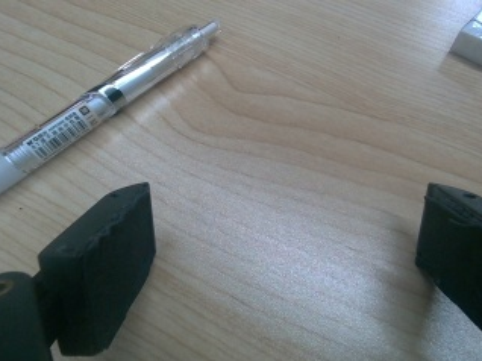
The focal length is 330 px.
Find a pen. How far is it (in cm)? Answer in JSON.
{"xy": [6, 166], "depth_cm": 10.7}
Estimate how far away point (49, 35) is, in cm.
15.0
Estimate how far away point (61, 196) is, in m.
0.11
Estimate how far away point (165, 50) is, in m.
0.13
